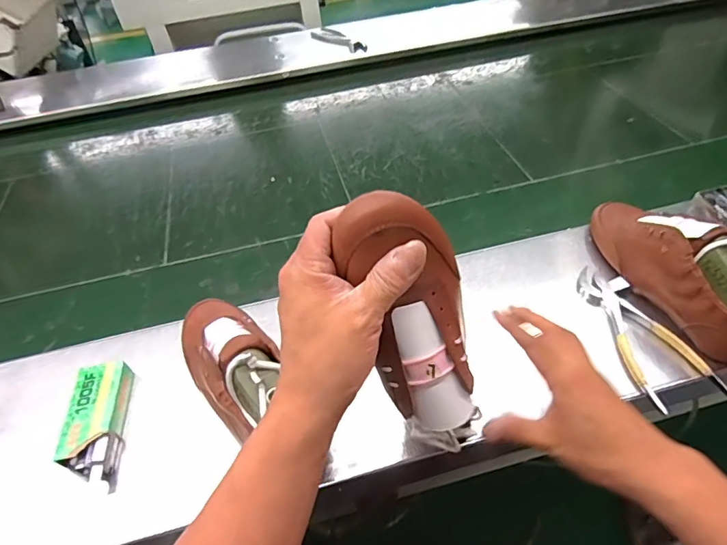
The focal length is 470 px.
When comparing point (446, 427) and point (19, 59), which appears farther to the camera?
point (19, 59)

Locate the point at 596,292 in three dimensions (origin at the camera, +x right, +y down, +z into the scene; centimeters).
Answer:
(28.2, 2.4, 57.0)

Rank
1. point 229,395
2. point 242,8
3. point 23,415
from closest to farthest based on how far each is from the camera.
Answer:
point 229,395, point 23,415, point 242,8

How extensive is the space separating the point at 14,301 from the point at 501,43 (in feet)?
3.90

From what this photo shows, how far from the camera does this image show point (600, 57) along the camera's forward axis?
112.7 cm

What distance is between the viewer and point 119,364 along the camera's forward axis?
0.53m

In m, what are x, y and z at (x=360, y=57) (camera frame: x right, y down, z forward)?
(-0.008, -0.538, 1.177)

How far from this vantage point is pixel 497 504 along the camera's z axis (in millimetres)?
1022

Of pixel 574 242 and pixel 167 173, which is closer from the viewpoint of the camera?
pixel 574 242

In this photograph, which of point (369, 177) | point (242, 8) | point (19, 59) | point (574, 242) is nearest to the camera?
point (574, 242)

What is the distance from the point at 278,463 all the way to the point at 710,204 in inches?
24.56

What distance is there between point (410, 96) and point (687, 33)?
3.135ft

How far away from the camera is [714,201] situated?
0.60 meters

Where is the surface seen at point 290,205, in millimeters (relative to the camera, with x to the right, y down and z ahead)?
(-124, -113, 797)

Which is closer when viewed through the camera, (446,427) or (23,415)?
(446,427)

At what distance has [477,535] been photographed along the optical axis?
101.3 centimetres

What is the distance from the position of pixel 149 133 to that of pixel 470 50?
0.82 m

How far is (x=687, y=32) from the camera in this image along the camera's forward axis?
4.500 ft

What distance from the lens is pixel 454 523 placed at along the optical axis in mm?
1024

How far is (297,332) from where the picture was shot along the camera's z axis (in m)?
0.28

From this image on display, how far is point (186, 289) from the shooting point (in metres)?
0.68

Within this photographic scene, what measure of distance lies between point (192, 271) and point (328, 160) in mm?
341

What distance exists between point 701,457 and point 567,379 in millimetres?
101
